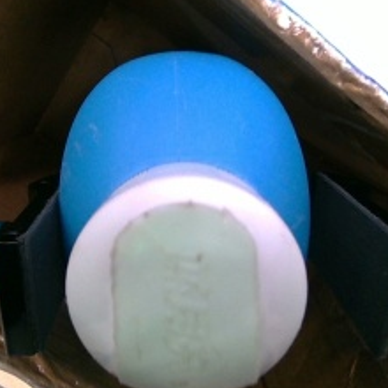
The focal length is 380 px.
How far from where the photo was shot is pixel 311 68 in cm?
7.3

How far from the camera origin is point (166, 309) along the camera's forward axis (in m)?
0.060

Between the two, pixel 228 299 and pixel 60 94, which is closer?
pixel 228 299

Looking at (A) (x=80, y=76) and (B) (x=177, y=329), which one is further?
(A) (x=80, y=76)

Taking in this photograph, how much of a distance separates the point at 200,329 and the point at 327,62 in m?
0.051

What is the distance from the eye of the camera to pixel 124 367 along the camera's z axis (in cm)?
6.2

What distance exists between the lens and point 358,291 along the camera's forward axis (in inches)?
3.29

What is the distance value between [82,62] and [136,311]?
200 millimetres

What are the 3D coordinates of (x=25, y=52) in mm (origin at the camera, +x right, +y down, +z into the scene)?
(-64, -54, 139)

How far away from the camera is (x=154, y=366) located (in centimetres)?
6.2

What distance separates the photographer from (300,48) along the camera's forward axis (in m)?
0.069

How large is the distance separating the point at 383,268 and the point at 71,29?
0.558ft

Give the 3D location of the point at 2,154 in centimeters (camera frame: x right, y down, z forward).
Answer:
(-9.0, -1.9, 17.3)

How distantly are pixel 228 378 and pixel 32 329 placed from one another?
0.037 meters

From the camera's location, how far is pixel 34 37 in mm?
139

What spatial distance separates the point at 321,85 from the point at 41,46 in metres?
0.122

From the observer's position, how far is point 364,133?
0.088m

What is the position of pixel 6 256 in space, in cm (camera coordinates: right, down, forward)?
(-3.4, 1.1, 6.7)

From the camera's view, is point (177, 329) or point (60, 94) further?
point (60, 94)

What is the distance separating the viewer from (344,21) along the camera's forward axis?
0.226m

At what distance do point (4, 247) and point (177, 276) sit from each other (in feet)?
0.106
